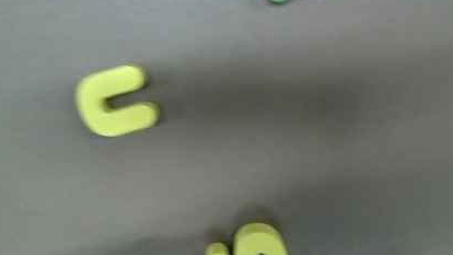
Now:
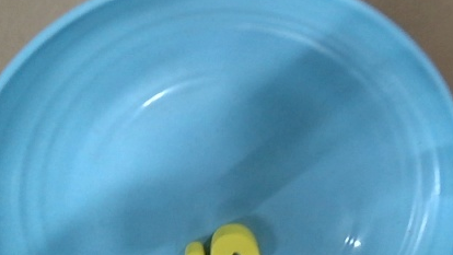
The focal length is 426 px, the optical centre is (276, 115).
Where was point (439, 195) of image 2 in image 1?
out of view
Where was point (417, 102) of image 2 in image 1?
out of view
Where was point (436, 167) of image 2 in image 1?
out of view
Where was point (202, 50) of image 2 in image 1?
out of view
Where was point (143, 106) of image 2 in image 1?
out of view
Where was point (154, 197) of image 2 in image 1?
out of view
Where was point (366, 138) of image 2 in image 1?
out of view
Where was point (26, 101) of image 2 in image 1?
out of view
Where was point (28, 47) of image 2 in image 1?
out of view
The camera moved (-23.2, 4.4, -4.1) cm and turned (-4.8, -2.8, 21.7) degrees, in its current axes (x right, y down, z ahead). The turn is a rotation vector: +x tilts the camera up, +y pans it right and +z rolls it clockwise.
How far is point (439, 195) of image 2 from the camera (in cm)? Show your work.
Same point in image 1: out of view, so can't triangulate
Depth by eye ≈ 18.0 cm
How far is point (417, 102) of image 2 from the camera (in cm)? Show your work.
Same point in image 1: out of view, so can't triangulate
Depth by eye ≈ 17.0 cm
